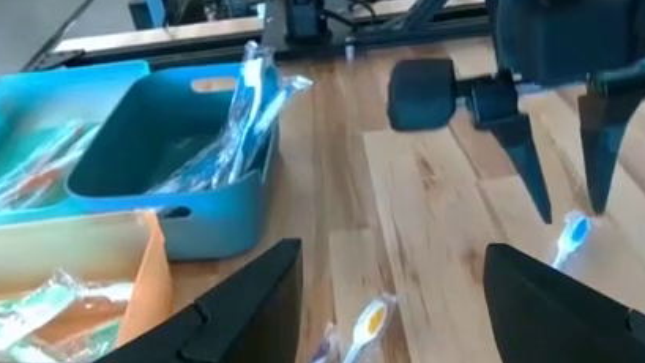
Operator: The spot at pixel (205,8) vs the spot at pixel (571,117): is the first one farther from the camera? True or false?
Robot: True.
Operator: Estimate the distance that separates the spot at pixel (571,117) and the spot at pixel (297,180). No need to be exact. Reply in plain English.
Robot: My estimate is 11 in.
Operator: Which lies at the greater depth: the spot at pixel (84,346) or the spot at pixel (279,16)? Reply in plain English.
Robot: I think the spot at pixel (279,16).
